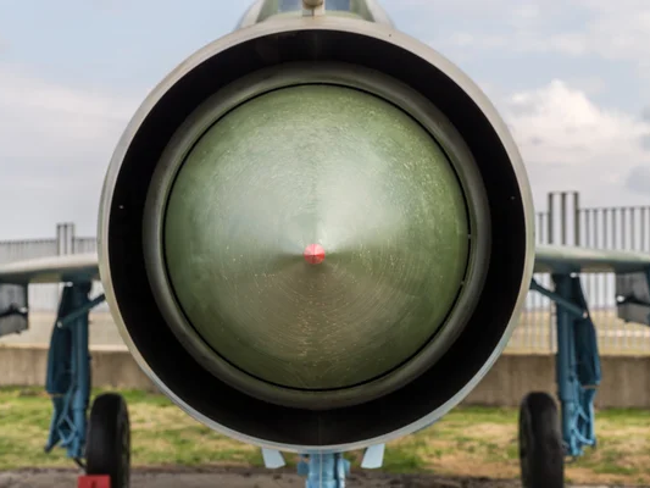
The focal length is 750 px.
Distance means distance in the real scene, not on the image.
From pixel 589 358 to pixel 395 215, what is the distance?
13.4 ft

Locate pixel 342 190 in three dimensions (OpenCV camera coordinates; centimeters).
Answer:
(5, -15, 213)

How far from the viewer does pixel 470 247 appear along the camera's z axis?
243 cm

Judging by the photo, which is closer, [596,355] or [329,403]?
[329,403]

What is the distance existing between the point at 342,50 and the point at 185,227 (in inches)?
29.1

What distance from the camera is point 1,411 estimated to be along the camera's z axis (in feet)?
35.2

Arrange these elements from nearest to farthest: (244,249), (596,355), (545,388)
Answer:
(244,249)
(596,355)
(545,388)

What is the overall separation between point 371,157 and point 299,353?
0.63 m

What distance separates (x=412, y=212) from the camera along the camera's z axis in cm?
224

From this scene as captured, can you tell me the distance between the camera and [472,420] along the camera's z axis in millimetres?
9578

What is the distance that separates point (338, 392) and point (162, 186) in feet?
2.88

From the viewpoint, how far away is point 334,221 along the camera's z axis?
6.81 feet

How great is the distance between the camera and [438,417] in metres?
2.34

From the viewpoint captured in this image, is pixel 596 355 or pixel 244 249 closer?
pixel 244 249

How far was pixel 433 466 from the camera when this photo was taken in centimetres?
728

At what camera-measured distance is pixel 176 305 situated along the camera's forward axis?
96.3 inches

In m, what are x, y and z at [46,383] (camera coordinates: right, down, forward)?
(-2.09, 1.05, 5.65)

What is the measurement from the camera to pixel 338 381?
7.93 feet

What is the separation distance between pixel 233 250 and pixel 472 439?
695 cm

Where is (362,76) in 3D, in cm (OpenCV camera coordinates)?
(12, -53, 240)

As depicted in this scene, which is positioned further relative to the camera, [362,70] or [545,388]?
[545,388]

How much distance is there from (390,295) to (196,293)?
60cm

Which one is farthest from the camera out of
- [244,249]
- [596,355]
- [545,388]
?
[545,388]
